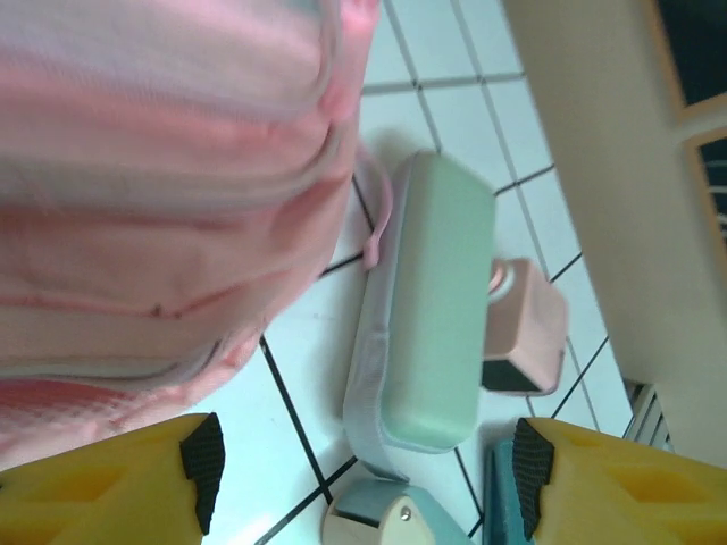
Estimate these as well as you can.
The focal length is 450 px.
After swapping the positions of the pink block @ (528, 329) and the stapler in an editor, which side of the pink block @ (528, 329) is the stapler on, right or left? Answer: right
Splitting the image down the middle and listing items per half, on which half's list, left or right, does the pink block @ (528, 329) not appear? Answer: left
If rows were numbered upward starting from the bottom edge, which of the pink block @ (528, 329) or the stapler would be in a higher-numbered row? Answer: the pink block
Measuring in pixels up from the bottom edge of the photo, is the pink block @ (528, 329) at a lesser height than the stapler? Answer: no
